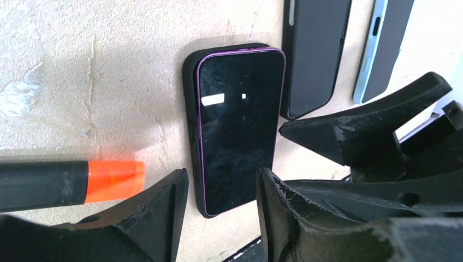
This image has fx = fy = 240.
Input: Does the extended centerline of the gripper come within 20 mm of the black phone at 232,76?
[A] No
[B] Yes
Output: [A]
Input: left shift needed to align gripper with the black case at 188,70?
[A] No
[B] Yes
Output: [B]
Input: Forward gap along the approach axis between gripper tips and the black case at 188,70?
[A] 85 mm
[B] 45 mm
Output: [B]
